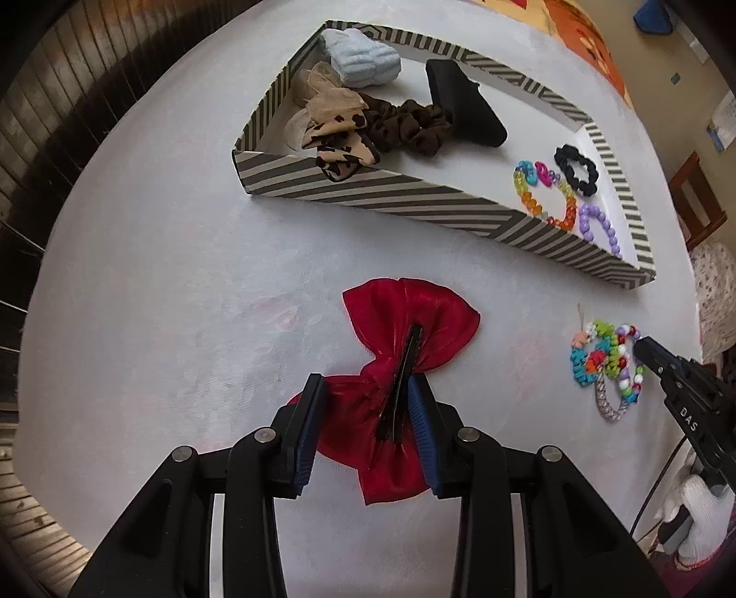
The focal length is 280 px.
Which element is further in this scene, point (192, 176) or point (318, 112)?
point (192, 176)

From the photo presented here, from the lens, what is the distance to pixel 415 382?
0.110 metres

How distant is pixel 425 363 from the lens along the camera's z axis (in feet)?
0.436

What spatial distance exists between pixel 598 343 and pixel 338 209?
20.8cm

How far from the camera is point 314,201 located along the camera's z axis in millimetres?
150

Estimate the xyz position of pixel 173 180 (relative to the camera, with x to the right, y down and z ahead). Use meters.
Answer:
(-0.128, -0.085, 0.140)

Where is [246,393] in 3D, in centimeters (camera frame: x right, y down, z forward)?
(-5.8, 4.0, 12.1)

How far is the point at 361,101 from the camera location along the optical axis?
10.4 centimetres

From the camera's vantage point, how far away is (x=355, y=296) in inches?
5.38

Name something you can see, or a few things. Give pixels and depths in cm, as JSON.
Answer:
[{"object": "brown scrunchie", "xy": [405, 127], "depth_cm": 15.1}, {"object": "red bow hair clip", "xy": [405, 350], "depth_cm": 12.8}, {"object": "striped tray", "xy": [414, 198], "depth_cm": 13.3}]

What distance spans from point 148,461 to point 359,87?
0.957 ft

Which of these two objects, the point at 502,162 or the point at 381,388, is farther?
the point at 502,162

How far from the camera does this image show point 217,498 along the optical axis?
105 millimetres

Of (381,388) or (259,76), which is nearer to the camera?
(381,388)

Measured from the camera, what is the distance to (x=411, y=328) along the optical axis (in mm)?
131

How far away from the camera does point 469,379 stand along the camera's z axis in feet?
0.462

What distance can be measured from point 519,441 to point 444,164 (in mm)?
184
